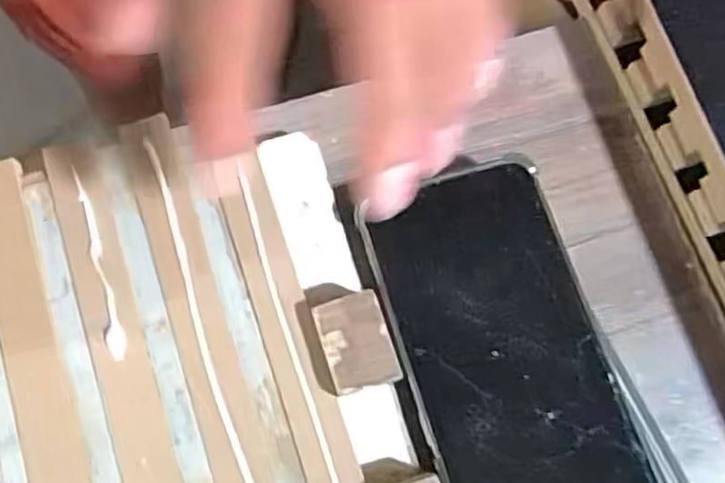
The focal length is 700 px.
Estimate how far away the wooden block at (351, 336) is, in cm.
26.6
